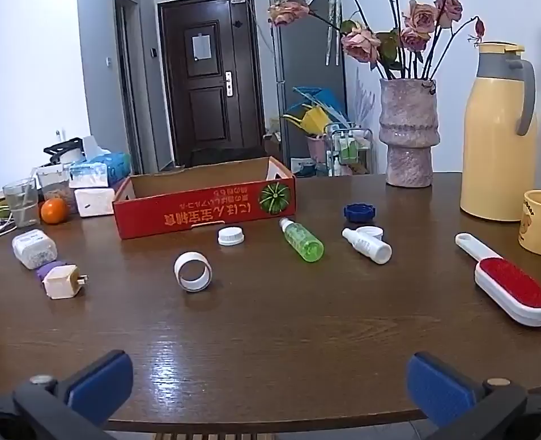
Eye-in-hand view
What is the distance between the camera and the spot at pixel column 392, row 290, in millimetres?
~485 millimetres
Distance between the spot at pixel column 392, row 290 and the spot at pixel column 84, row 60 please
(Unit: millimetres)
~3163 millimetres
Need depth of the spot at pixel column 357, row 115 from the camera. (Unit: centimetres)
~288.3 centimetres
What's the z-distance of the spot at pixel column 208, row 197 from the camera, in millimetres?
~735 millimetres
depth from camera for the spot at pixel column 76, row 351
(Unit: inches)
~16.3 inches
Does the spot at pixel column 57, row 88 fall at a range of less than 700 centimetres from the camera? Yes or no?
yes
